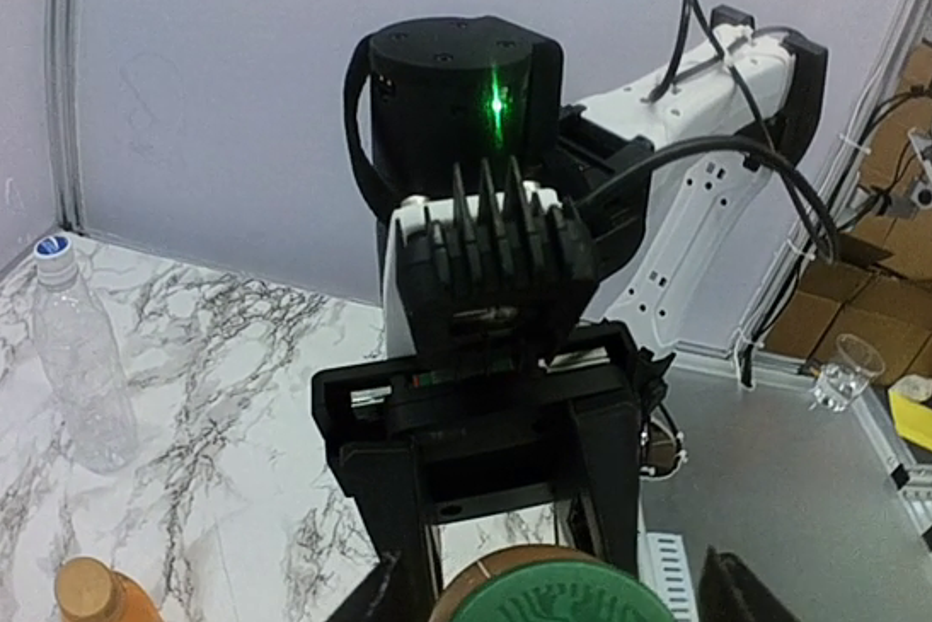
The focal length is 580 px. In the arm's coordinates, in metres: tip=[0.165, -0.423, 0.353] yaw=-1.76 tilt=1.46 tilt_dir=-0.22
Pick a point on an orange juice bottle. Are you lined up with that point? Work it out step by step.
Orange juice bottle: at (111, 621)
Spot straight below the gripper: (557, 587)
Gap right in the picture ≈ -0.185 m
Gap up in the picture ≈ 0.038 m (as if seen from straight overhead; perspective puts the point's pixel below the landing spot)
Picture right, in the arm's axes = (cos(yaw), sin(yaw)) = (cos(-1.76), sin(-1.76)) = (-0.188, -0.982)
Picture up, in the arm's axes = (-sin(yaw), cos(yaw)) = (0.982, -0.188)
Move = gap right × picture right + gap up × picture up = -0.185 × (-0.188, -0.982) + 0.038 × (0.982, -0.188) = (0.072, 0.175) m
Goal = tip + move = (0.165, -0.423) + (0.072, 0.175) = (0.237, -0.248) m
Distance to move = √(0.072² + 0.175²) = 0.189 m
Lined up (within 0.02 m)? 0.189 ≥ 0.02, so no
